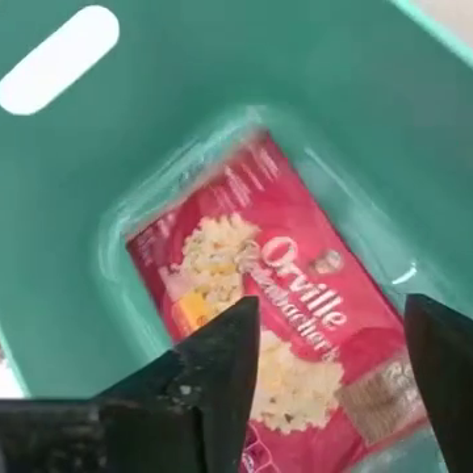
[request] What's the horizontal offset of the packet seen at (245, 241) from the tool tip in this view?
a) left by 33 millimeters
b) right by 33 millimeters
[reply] a
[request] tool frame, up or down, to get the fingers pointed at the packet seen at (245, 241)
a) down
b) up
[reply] a
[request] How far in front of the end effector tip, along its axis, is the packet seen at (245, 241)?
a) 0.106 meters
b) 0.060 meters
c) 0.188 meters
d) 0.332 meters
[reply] a
